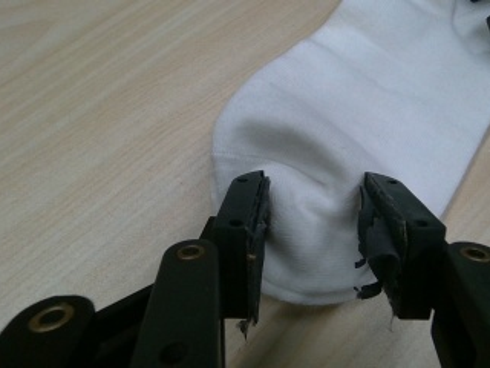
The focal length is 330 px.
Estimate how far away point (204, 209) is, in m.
0.115
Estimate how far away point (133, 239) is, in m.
0.110
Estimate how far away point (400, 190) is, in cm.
8.5
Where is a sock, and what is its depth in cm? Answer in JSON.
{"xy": [360, 98], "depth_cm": 12.6}
